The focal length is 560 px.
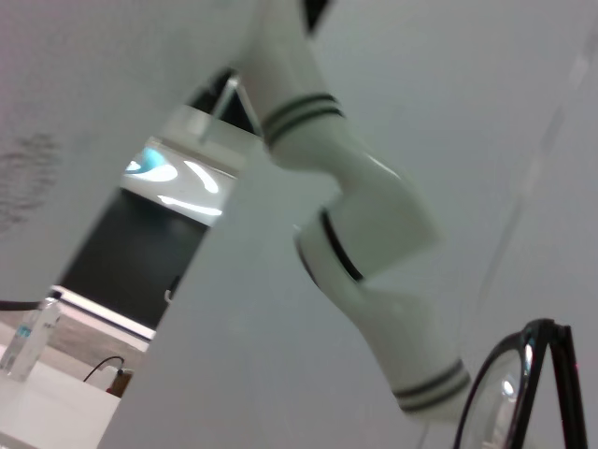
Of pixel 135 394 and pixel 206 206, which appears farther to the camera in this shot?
pixel 206 206

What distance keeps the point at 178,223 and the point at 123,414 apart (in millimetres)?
4839

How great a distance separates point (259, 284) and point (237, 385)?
0.137 metres

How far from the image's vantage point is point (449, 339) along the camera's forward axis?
76.2 cm

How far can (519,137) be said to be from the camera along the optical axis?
0.819 meters

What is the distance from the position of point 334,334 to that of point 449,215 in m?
0.232

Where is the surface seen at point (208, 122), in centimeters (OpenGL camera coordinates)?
(-75.3, 81.7, -442.7)

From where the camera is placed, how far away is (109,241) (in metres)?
5.479

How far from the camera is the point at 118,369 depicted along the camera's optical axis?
1.893m

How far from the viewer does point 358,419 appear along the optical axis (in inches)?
29.24

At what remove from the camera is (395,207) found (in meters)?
0.422

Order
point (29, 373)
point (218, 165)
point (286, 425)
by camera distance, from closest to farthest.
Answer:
point (286, 425) < point (29, 373) < point (218, 165)

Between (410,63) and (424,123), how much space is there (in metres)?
0.098

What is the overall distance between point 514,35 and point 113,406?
1024mm

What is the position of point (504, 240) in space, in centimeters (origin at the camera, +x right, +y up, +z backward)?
(27.5, -2.0, -78.6)

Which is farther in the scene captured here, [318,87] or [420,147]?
[420,147]

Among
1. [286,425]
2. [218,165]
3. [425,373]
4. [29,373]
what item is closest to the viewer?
[425,373]

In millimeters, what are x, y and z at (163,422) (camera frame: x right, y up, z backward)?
(-189, -260, -757)

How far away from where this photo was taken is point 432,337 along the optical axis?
1.387ft

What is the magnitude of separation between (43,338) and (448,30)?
92.5 cm

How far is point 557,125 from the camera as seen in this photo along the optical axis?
0.819 metres

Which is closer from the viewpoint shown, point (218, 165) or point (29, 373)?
point (29, 373)

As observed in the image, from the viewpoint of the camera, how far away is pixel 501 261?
780 millimetres
